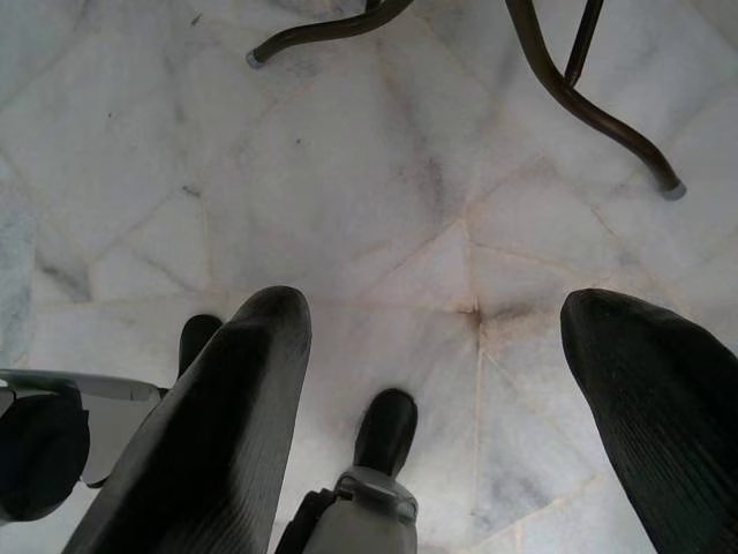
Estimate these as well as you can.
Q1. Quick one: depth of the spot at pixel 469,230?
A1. That's 0.661 meters.

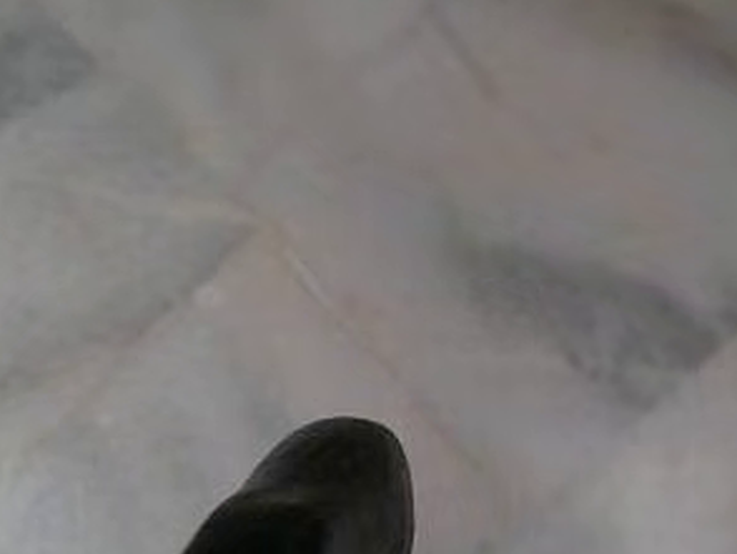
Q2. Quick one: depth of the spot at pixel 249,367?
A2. That's 0.721 meters.

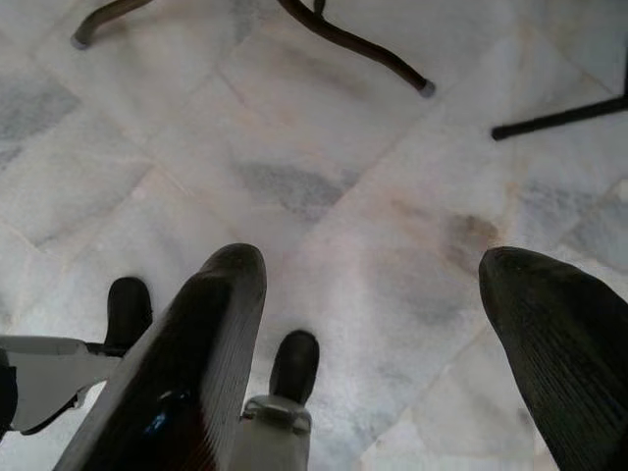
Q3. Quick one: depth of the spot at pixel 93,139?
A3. That's 0.697 meters.

